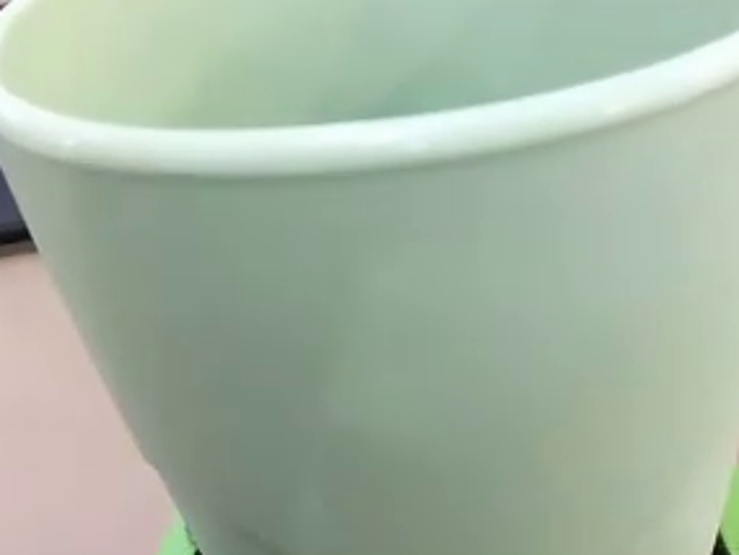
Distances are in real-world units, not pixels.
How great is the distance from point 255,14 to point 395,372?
64mm

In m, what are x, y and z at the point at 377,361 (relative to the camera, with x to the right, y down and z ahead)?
(0.000, 0.006, 0.064)

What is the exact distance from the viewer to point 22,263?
39.8 cm

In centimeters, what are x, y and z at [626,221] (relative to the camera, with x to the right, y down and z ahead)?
(1.7, -0.4, 5.9)

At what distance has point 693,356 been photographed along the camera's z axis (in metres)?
0.07

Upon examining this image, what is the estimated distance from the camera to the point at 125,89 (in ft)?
0.34

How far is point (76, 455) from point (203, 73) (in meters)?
0.22

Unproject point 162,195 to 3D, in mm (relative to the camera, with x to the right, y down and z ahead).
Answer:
(-13, -5, 58)

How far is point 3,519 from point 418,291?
0.860ft

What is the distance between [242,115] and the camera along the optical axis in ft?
0.38

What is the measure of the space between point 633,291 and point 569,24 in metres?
0.06

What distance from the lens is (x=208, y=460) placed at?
78mm

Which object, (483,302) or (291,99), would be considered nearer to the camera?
(483,302)

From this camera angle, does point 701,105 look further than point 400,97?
No

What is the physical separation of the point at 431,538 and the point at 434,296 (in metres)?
0.03

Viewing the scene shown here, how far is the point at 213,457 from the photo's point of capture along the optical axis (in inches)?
3.05

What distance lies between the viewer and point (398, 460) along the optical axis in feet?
0.23

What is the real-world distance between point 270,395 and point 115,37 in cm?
5.3

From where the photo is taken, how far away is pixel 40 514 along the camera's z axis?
280mm

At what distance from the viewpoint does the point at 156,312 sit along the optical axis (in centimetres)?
6.7

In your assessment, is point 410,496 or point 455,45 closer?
point 410,496
